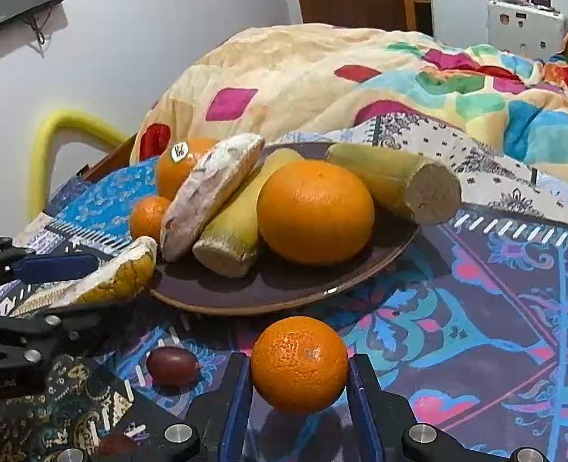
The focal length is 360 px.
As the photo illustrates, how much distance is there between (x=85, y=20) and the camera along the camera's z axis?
111.8 cm

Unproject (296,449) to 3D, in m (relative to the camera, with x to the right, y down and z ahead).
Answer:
(0.005, 0.087, 0.126)

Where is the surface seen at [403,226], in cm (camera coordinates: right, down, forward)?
(6.6, -0.3, 19.3)

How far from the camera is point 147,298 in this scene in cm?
21.7

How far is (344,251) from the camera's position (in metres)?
0.18

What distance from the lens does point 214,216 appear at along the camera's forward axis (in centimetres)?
20.6

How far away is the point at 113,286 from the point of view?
0.17 metres

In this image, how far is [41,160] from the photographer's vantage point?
107.0cm

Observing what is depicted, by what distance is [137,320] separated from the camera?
20.3 cm

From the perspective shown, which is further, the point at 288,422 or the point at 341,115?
the point at 341,115

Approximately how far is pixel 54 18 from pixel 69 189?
94.8 centimetres

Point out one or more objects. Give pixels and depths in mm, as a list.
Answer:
- plate (282,288): 186 mm

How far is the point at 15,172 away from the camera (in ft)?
3.31

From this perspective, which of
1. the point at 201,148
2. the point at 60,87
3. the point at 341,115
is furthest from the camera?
the point at 60,87

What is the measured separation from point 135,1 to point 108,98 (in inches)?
19.39

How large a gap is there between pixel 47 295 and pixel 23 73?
1.20 meters

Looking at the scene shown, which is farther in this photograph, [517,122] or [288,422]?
[517,122]

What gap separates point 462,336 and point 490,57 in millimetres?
915
